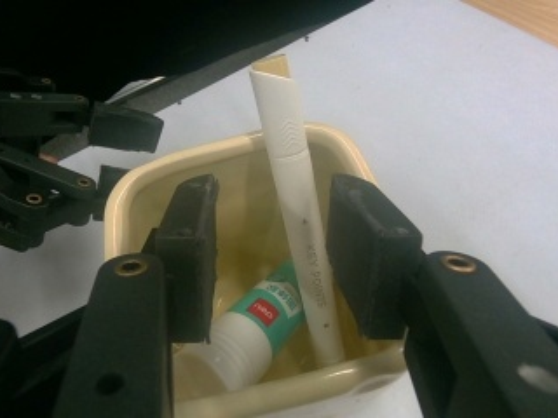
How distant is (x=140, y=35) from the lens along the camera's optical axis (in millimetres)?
1104

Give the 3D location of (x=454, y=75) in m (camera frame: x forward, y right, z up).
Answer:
(0.288, 0.127, 0.098)

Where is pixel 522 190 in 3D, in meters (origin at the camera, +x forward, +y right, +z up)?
(0.232, 0.140, 0.011)

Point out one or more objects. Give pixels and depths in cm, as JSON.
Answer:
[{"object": "cream cup", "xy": [138, 187], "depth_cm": 12.1}, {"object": "white pen", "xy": [295, 175], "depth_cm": 11.9}, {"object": "glue stick", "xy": [265, 314], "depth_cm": 14.0}]

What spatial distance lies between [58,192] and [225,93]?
188 mm

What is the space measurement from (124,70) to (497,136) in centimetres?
116.8

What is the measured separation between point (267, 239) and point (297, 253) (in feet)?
0.149

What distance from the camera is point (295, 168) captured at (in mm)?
118

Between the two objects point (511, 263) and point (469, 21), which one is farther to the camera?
point (469, 21)

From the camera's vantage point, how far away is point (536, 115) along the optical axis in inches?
10.27

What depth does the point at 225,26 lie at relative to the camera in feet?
3.896

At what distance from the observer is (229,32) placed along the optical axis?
120.3 cm

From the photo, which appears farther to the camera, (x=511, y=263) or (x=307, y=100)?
(x=307, y=100)

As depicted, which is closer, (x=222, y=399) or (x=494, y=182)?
(x=222, y=399)

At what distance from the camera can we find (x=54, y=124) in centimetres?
19.0

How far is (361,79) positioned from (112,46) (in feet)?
3.412

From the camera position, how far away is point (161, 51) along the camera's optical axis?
3.850ft

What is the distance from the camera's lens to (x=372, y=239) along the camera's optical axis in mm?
78
